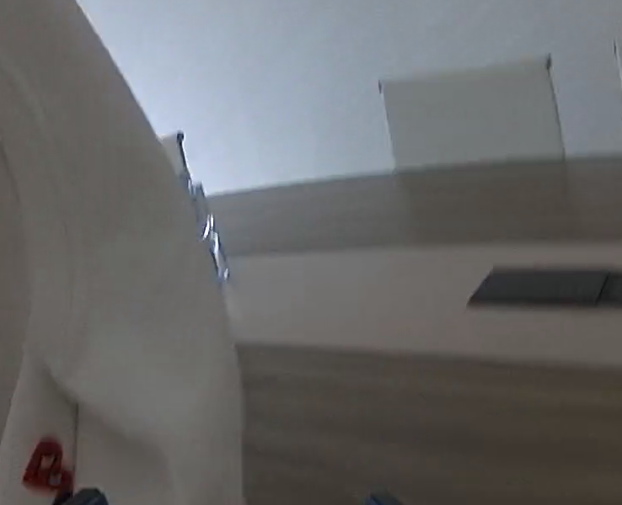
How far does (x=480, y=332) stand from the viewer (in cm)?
54.7

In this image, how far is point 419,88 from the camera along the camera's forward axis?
1.397 m

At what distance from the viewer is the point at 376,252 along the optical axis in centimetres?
86.3

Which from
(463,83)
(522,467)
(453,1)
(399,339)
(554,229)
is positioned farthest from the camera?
(453,1)

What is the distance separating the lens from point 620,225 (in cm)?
76.3

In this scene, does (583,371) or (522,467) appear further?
(583,371)

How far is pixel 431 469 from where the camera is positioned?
368 mm

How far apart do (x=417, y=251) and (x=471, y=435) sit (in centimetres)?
44.9

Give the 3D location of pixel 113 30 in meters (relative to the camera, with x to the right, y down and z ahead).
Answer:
(-1.093, -1.320, 3.362)

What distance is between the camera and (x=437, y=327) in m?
0.580

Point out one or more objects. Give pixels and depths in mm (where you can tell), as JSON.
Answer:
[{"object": "wooden worktop", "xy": [574, 439], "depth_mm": 364}, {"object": "white garment", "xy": [35, 256]}]

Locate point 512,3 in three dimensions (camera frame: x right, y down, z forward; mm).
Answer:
(814, -1010, 2290)

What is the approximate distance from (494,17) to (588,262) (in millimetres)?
1987

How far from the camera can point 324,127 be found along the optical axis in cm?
289.5

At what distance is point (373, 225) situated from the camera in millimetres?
1027

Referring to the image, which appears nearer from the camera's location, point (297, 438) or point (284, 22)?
point (297, 438)

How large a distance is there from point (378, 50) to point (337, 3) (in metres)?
0.287

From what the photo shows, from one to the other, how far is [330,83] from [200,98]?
771 mm
